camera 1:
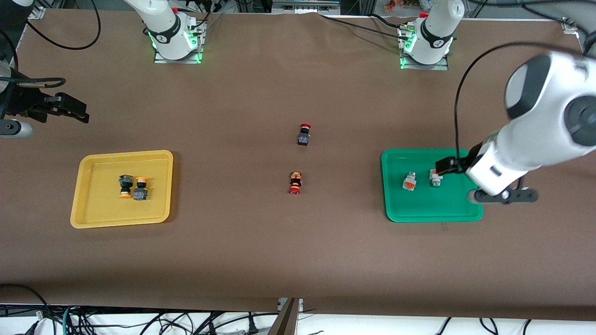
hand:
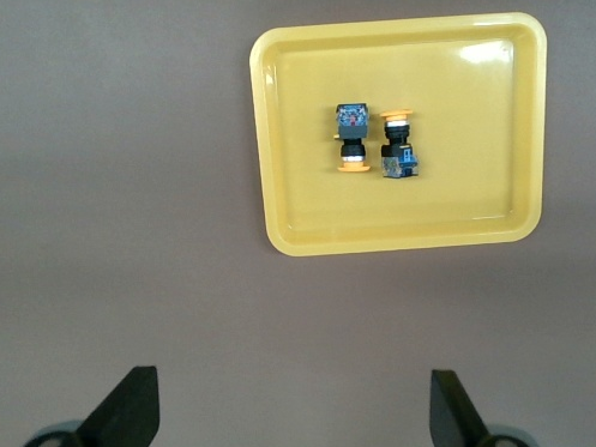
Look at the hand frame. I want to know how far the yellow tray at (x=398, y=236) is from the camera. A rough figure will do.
Looks like 0.56 metres.

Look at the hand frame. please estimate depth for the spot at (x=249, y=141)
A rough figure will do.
Close to 0.56 metres.

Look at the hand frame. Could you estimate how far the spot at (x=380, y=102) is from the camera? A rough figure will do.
Maybe 0.54 metres.

